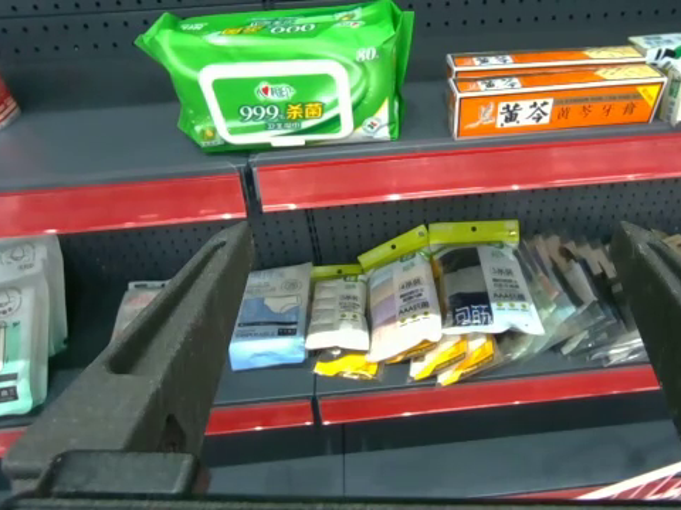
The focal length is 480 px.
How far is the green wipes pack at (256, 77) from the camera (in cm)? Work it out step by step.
Real size ≈ 18.3 cm
Edge pixels: (173, 83), (405, 69)
Size in the image = √((405 − 173)² + (83 − 69)²) = 232 px
Distance = focal length × real size ÷ size in the image = 480 × 18.3 ÷ 232 = 37.9 cm
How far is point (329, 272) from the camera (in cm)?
85.2
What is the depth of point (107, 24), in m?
0.604
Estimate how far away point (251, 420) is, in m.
0.716
